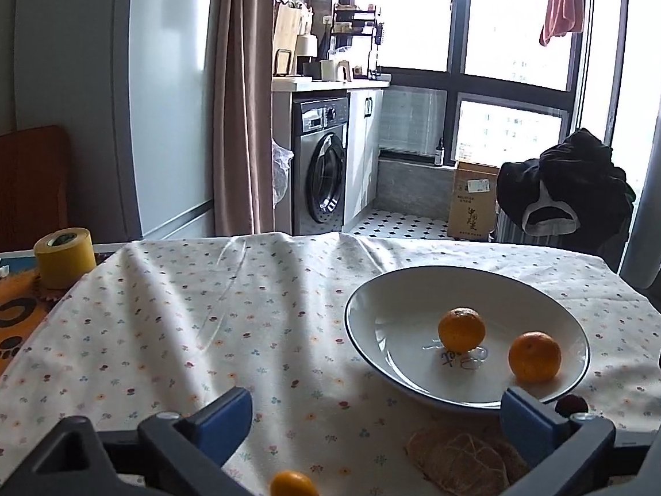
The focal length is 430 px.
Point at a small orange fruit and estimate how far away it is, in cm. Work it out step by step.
Position in the image: (534, 357)
Opposite edges: (534, 331), (534, 382)
Apparent size = 382 - 331 = 51 px
Real size ≈ 4.0 cm
Depth = focal length * real size / apparent size = 430 * 4.0 / 51 = 33.7 cm
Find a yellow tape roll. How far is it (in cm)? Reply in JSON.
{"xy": [65, 256], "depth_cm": 40.1}
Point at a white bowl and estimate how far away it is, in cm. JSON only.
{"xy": [394, 313], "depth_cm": 38.9}
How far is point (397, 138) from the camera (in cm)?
288.3
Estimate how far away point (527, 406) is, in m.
0.12
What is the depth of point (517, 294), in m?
0.41
